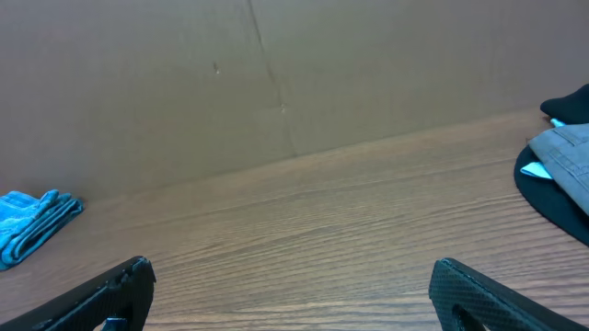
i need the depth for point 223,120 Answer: 623 mm
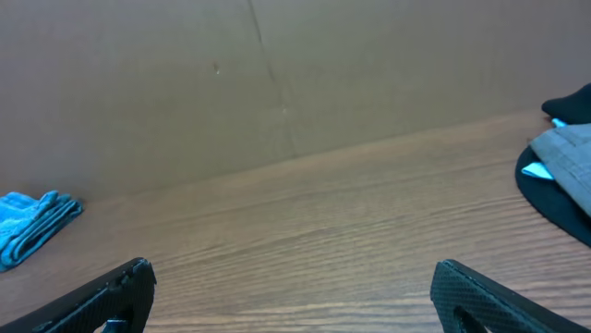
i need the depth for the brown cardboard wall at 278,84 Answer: 579 mm
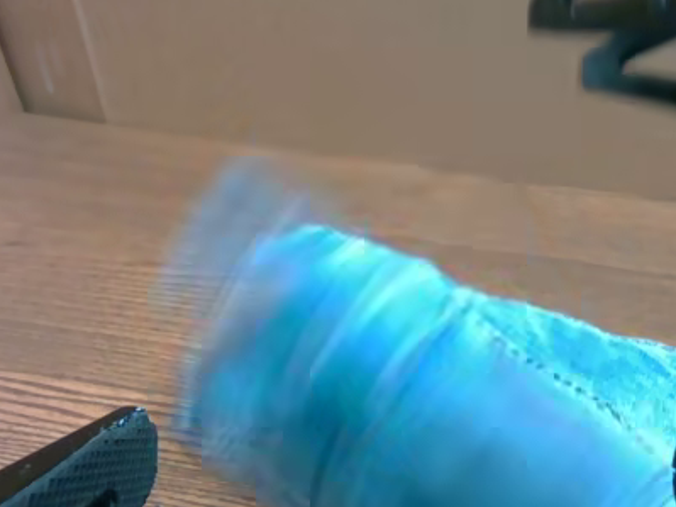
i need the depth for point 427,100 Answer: 556 mm
